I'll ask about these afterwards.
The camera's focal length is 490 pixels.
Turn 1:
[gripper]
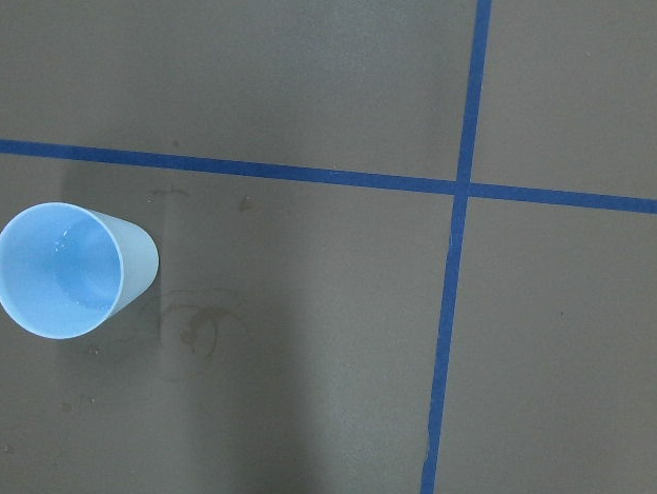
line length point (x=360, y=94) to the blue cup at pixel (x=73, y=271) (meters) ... 0.234
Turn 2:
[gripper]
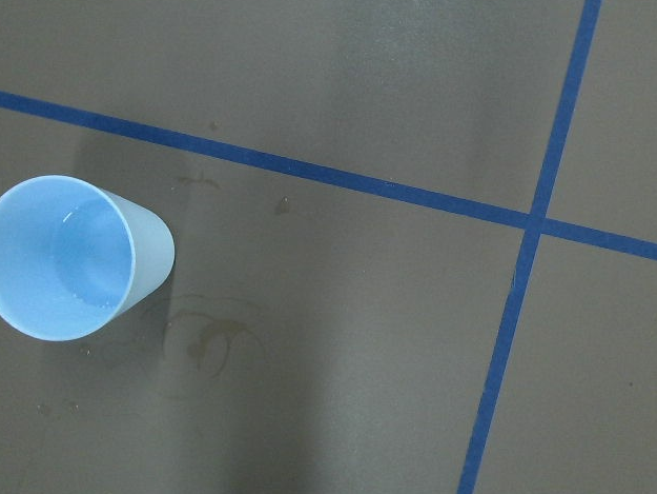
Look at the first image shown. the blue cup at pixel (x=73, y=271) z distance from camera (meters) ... 0.336
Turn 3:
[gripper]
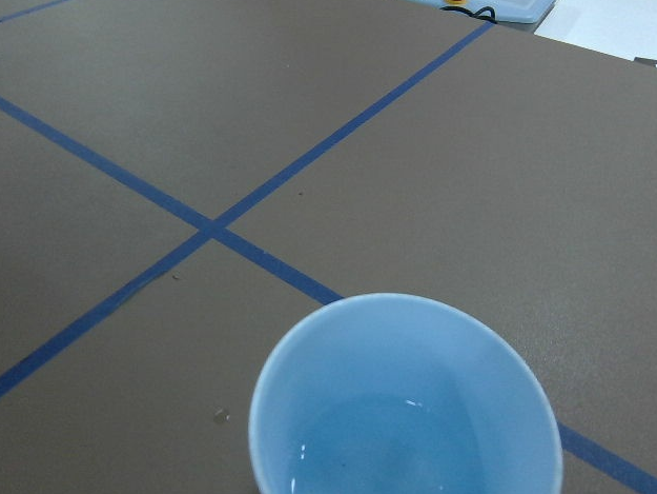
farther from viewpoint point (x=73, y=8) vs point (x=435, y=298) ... point (x=73, y=8)
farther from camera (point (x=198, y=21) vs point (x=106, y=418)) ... point (x=198, y=21)
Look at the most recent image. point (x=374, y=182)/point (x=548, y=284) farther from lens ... point (x=374, y=182)
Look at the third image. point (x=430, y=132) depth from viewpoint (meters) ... 0.363
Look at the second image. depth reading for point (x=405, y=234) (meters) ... 0.299
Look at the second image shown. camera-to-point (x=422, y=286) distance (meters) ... 0.300
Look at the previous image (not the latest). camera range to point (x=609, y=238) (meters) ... 0.294
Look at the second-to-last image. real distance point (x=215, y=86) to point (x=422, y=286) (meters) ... 0.178
